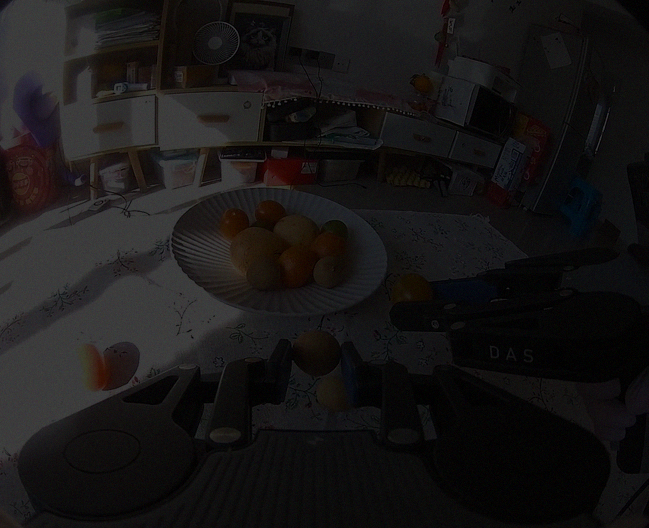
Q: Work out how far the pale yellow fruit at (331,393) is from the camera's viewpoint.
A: 0.188 meters.
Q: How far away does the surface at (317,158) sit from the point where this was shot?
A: 1.170 meters.
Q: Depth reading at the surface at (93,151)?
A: 0.769 meters.
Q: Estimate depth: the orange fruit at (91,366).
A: 0.154 meters.
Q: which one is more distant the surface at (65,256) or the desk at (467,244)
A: The desk at (467,244).
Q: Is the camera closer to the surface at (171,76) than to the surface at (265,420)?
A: No.
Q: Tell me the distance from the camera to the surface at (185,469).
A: 0.048 meters.
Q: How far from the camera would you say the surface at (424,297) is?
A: 0.172 meters.
